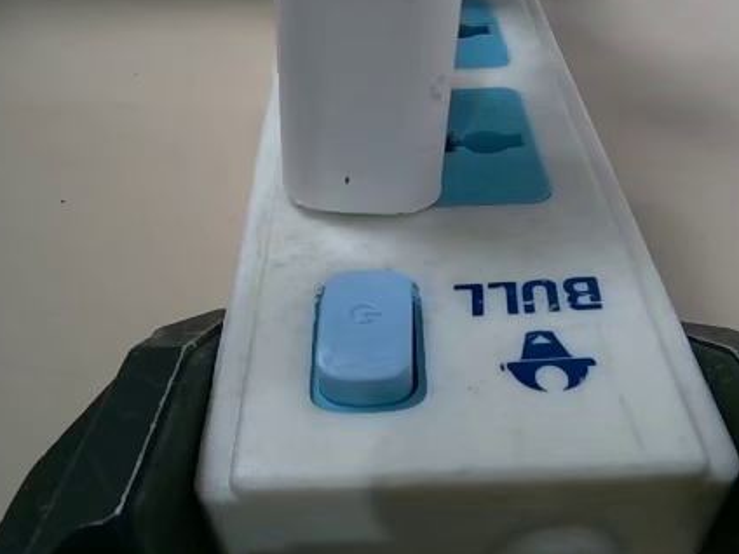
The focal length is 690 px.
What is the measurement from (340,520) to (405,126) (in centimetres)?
4.7

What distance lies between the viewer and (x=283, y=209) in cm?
9.5

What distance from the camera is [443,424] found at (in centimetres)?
7.0

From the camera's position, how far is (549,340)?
0.251ft

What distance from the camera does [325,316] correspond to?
0.076 m

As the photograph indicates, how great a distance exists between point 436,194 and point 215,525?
0.165 ft

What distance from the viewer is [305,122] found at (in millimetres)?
88

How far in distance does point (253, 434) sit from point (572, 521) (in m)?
0.033

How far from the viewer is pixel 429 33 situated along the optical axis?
0.081 meters

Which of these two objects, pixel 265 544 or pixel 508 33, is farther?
pixel 508 33

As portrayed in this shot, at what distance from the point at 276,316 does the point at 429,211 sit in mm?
26

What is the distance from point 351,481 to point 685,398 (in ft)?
0.116

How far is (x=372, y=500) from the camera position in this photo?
0.216 feet

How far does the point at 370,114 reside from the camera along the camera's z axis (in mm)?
86

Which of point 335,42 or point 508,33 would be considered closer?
point 335,42

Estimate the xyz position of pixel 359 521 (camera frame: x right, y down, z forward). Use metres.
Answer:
(-0.001, 0.024, 0.067)

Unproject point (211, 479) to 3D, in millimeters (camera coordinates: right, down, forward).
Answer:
(-15, 19, 66)

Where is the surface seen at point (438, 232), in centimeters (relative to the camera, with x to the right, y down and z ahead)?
(0.9, -0.6, 9.0)

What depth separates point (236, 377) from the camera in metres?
0.074

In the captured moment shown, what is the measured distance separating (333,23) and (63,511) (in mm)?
57
